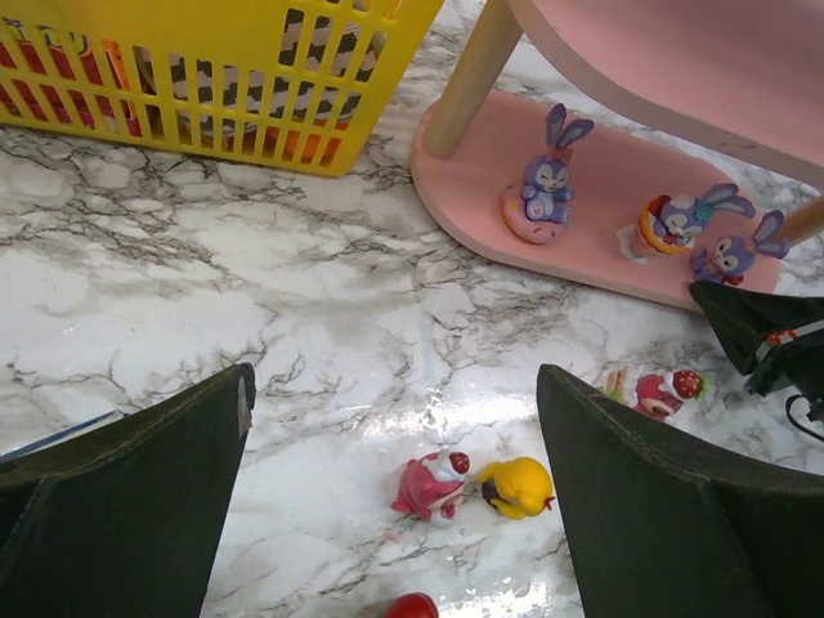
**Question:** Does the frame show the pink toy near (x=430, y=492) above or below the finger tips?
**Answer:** The pink toy near (x=430, y=492) appears below the finger tips in the frame.

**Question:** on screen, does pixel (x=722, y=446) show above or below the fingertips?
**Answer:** In the camera image, pixel (x=722, y=446) is below the fingertips.

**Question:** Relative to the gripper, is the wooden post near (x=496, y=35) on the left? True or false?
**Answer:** false

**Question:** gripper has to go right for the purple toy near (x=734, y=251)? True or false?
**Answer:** true

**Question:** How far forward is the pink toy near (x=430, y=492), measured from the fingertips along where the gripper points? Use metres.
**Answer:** I'd say 0.03 metres.

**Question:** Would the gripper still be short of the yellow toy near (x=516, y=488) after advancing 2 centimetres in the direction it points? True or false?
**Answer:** true

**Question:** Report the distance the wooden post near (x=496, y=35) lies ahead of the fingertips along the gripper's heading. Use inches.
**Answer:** Roughly 10 inches ahead of the tips.

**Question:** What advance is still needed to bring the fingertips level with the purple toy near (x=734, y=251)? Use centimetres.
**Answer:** Estimated 24 centimetres.

